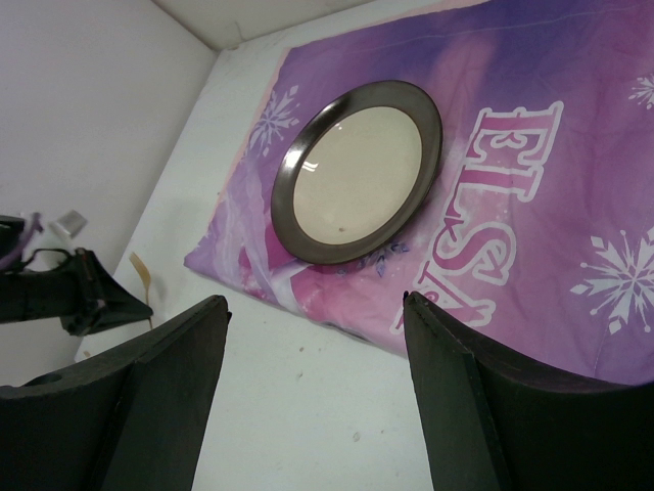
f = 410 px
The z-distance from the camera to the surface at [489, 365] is 7.9 centimeters.
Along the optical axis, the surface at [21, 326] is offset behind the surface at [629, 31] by 38.9 centimeters.
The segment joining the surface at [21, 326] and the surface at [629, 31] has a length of 94.0 centimeters.
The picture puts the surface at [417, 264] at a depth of 36.6 centimeters.
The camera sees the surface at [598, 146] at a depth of 30.9 centimeters.
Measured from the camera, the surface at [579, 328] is 27.0 centimeters away.
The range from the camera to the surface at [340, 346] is 39.9 centimeters.
